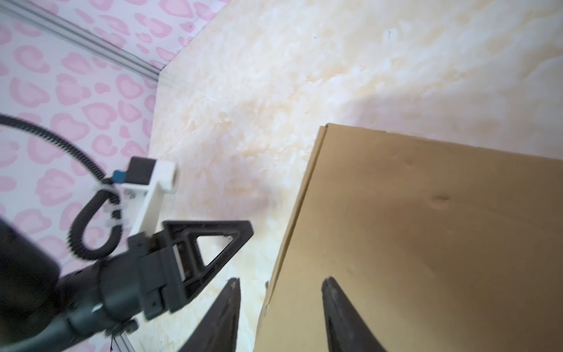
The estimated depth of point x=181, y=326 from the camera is 0.349 m.
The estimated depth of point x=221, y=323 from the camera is 0.067 m.
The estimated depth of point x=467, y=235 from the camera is 0.097 m.
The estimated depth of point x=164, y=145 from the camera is 0.513 m.
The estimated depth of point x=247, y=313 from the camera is 0.251 m.
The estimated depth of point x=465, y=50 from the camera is 0.146 m.
